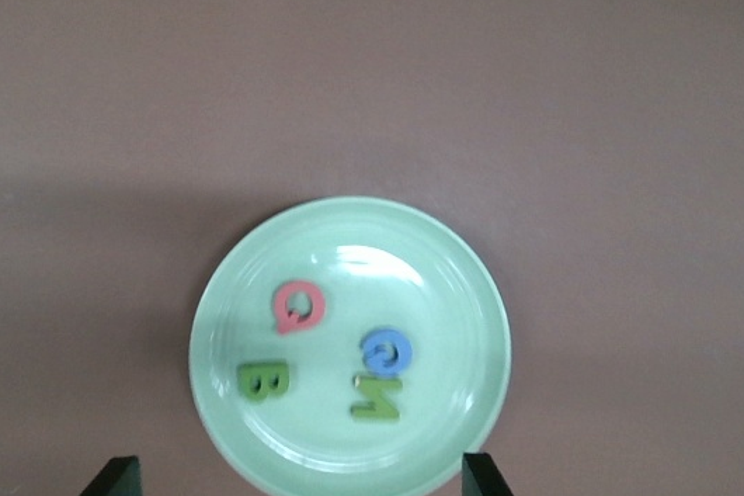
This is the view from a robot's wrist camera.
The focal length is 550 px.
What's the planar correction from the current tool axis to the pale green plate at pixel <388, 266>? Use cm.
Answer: right by 4.5 centimeters, up by 3.7 centimeters
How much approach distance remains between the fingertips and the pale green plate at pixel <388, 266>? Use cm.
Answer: 19.0 centimeters
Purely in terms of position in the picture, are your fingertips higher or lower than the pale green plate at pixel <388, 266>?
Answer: lower
